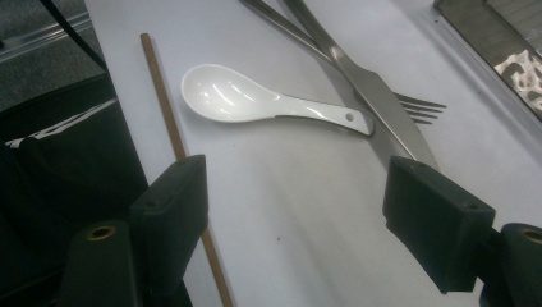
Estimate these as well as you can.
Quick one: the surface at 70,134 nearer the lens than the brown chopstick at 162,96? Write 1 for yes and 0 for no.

0

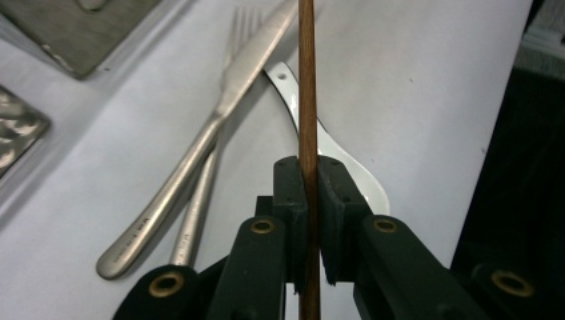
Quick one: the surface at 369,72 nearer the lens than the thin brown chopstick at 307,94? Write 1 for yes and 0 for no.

0

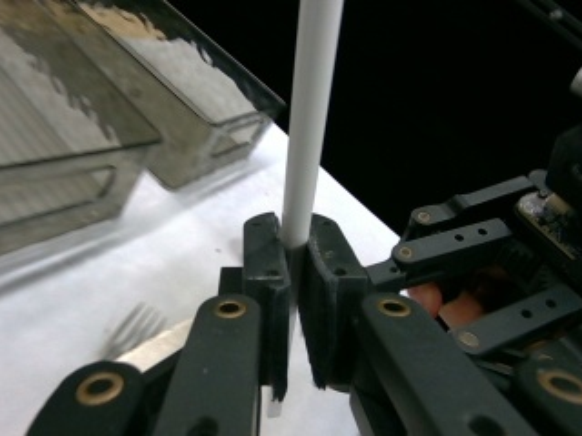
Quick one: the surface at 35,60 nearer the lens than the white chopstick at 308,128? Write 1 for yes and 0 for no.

0

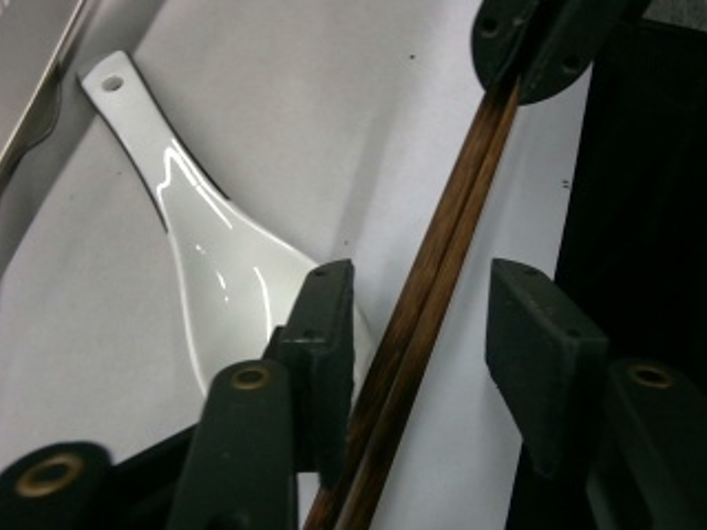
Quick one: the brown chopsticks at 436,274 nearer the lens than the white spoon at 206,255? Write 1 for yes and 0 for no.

1

